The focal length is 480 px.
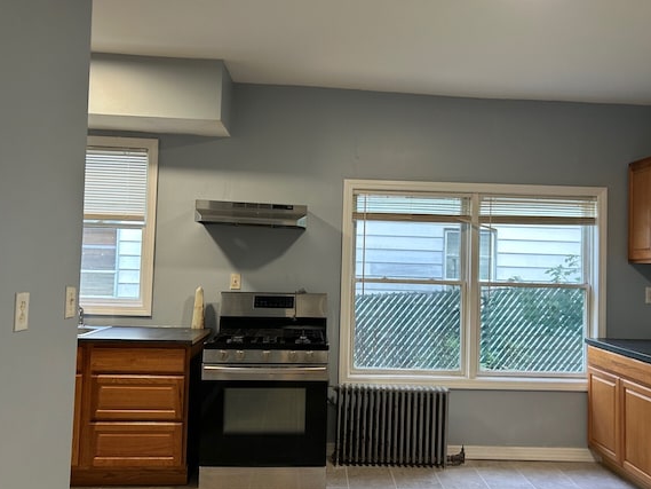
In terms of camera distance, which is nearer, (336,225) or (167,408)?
(167,408)

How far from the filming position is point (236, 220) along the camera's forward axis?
122 inches

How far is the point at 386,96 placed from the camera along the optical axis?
3.56 m

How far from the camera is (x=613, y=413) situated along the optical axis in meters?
3.06

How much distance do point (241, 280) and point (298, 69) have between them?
1.50 meters

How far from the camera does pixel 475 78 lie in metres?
3.23

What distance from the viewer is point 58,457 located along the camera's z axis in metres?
1.73

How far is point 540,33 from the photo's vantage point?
2599 millimetres

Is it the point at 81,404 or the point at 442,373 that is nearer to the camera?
the point at 81,404

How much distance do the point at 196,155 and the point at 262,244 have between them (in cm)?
80

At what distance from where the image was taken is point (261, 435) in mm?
2805

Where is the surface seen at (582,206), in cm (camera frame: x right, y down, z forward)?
(195, -29, 357)

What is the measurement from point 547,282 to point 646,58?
62.8 inches

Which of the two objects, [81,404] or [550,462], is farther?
[550,462]

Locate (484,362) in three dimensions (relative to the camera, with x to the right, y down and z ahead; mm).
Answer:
(1193, 884, 3534)

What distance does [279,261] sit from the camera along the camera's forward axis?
3.47m

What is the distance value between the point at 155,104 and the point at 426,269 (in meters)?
2.18

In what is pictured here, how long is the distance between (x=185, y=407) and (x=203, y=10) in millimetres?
2212

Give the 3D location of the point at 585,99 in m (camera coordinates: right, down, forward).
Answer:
(1.93, -1.08, 3.51)

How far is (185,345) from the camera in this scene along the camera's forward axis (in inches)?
113

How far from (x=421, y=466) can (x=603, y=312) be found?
5.76 ft
